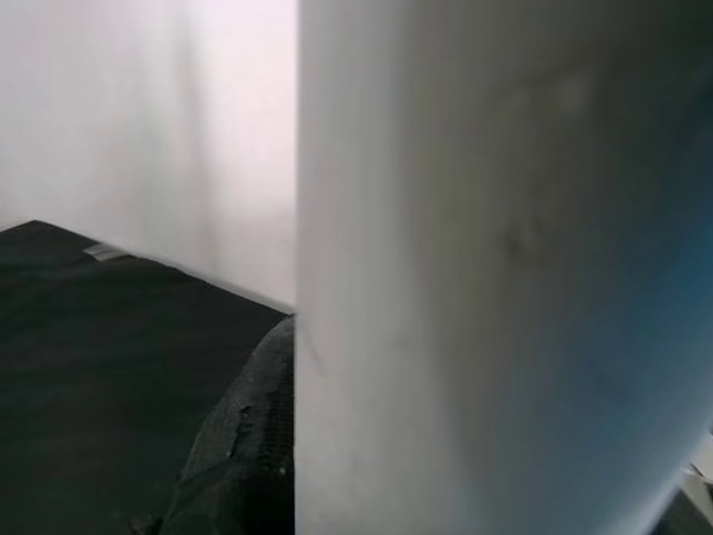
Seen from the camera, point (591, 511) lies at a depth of seven centimetres.
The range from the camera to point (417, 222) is nine centimetres.
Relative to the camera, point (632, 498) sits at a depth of seven centimetres.
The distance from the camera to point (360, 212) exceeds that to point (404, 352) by four centimetres.
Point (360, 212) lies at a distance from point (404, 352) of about five centimetres.
